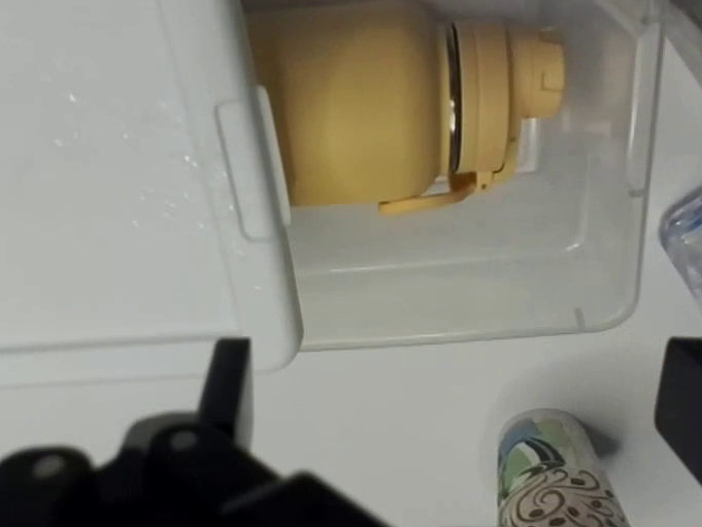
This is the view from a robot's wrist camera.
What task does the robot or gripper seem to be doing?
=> Opening or closing a storage box
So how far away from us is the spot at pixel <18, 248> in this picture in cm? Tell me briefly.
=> That's 31.5 cm.
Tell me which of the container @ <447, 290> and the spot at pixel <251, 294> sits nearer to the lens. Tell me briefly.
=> Going with the spot at pixel <251, 294>.
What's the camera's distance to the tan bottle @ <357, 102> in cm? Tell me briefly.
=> Close to 31.2 cm.
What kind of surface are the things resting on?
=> A plain white surface, like a tabletop
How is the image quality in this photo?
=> The photo is a bit soft and dim, with the black gripper part at the lower left blurred.
